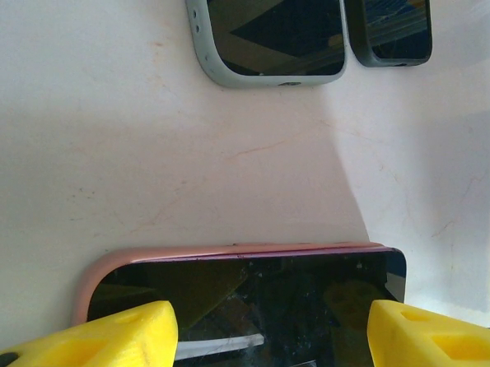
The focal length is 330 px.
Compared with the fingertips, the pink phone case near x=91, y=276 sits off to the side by 2.0 inches left.
